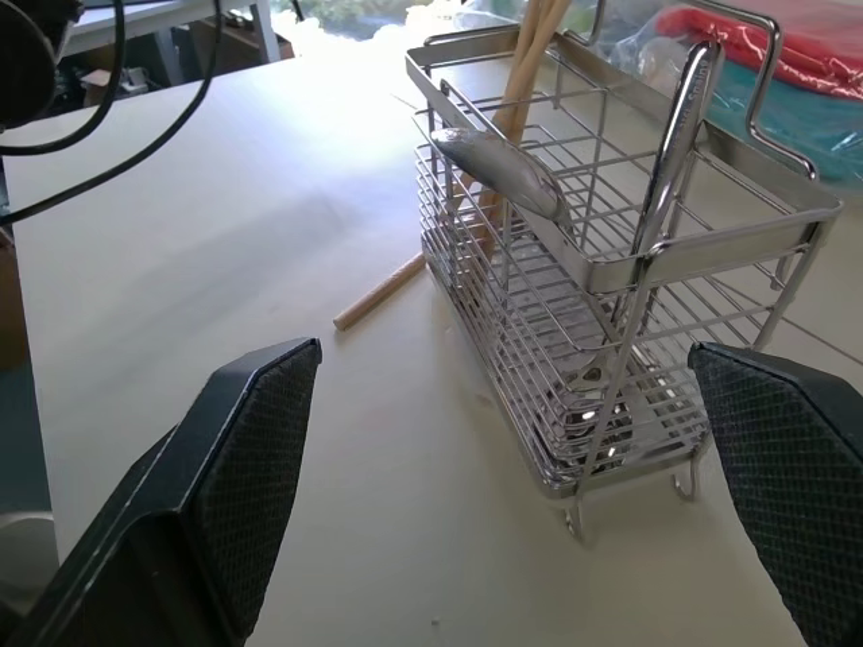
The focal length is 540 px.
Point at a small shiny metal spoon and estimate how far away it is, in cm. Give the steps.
Position in the image: (499, 165)
Edge pixels: (491, 187), (516, 147)
Apparent size = √((516 − 491)² + (187 − 147)²) = 47 px
Physical size ≈ 1.4 cm
Distance from the camera = focal length × physical size ÷ apparent size = 540 × 1.4 ÷ 47 = 16.1 cm
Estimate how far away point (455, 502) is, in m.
0.247
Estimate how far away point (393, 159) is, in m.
0.507
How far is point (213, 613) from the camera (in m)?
0.062
